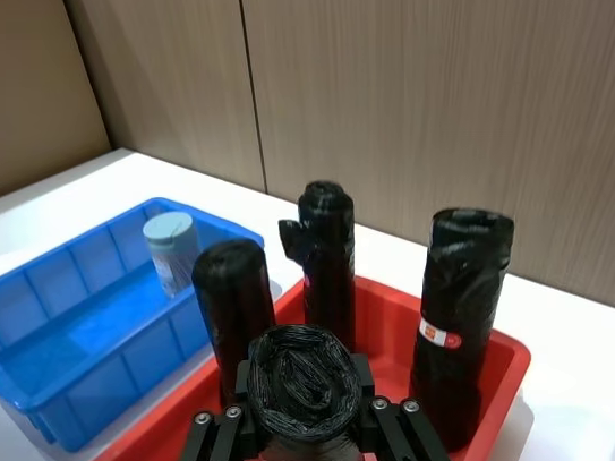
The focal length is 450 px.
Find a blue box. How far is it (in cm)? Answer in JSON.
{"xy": [70, 335], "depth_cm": 43.7}
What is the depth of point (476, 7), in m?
0.368
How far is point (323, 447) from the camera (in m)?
0.137
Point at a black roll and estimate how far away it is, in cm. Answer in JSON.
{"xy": [304, 385], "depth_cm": 14.1}
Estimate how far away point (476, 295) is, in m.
0.257
